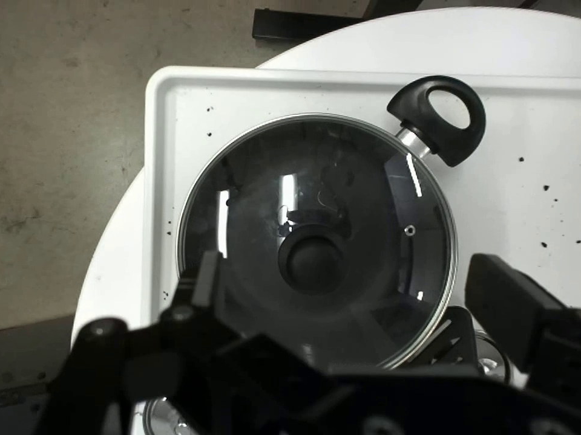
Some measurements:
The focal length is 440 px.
The distance between the lens and the surface at (262, 113) is 0.50 m.
Judging by eye, the surface at (500, 288) is 0.14 m from the camera.
As for the surface at (63, 40) and the surface at (390, 74), the farther away is the surface at (63, 40).
Seen from the camera, the surface at (88, 179) lies at a depth of 1.27 m.
The surface at (390, 74) and the surface at (88, 179) are 1.05 m apart.
The distance from the camera to the surface at (135, 64) comes out to 1.23 m.
The camera sees the surface at (19, 74) at a depth of 1.24 m.
